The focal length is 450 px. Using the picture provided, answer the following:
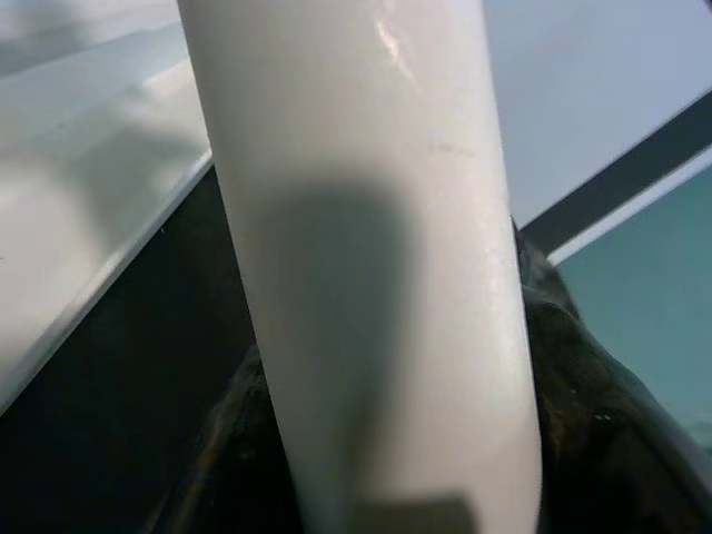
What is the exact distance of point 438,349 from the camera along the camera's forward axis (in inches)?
2.09

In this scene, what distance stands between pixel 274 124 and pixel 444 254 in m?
0.03

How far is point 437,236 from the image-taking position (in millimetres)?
54

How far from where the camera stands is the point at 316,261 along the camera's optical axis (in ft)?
0.18

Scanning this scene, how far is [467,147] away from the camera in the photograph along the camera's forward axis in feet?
0.18

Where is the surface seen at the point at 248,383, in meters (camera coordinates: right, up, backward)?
(-0.016, -0.018, -0.066)

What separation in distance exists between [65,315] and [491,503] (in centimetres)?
11.4

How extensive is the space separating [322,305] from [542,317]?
0.04 meters

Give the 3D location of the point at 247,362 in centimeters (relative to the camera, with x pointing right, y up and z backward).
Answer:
(-1.8, -1.6, -7.3)

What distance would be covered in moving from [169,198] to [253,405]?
0.432 ft

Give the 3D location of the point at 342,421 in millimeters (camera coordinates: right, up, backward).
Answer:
(-2, -20, -55)

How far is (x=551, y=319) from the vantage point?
0.07 metres

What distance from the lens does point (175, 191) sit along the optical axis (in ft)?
0.58

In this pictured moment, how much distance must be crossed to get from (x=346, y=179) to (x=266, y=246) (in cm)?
1.3

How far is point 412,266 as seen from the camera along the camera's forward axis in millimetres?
53

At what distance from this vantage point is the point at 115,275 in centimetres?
13.6

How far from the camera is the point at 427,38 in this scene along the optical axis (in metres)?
0.05

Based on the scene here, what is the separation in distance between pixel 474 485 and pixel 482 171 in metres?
0.04
